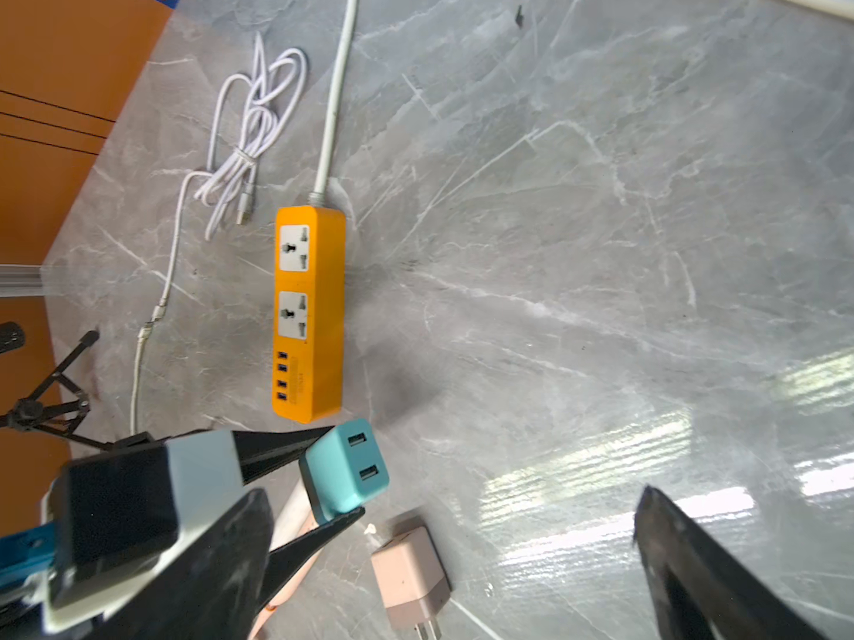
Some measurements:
(1) Any idea how wide the teal adapter at column 342, row 465 is?
Solution: About 48 millimetres, judging by the image.
(2) How much distance separates the camera from the teal adapter at column 342, row 465?
Solution: That's 222 millimetres.
